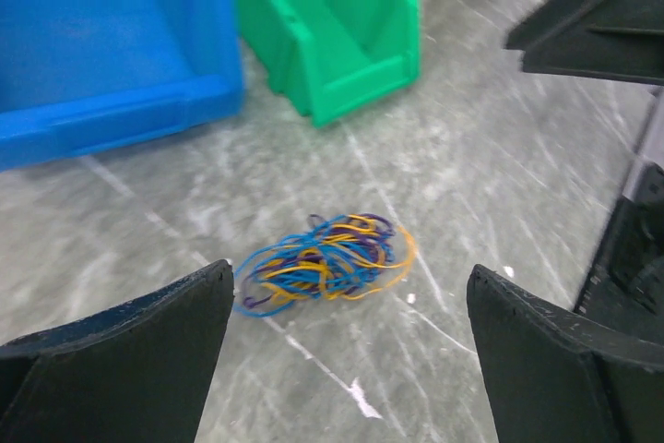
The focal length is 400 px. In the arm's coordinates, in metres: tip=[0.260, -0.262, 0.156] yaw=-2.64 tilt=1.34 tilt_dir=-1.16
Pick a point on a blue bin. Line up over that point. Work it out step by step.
Blue bin: at (104, 73)
Where the gripper would land: (281, 332)
Error right in the picture ~ -0.148 m
Error up in the picture ~ 0.169 m
Picture right, in the arm's axes = (cos(yaw), sin(yaw)) = (cos(-2.64), sin(-2.64)) = (-0.877, -0.481)
Picture up, in the arm's axes = (-sin(yaw), cos(yaw)) = (0.481, -0.877)
Move = error right * picture right + error up * picture up = -0.148 * (-0.877, -0.481) + 0.169 * (0.481, -0.877) = (0.211, -0.077) m
Target = tip + move = (0.260, -0.262) + (0.211, -0.077) = (0.471, -0.339) m
Distance to move = sqrt(0.211**2 + (-0.077)**2) = 0.225 m
Lined up already (within 0.02 m)? 0.225 >= 0.02, so no
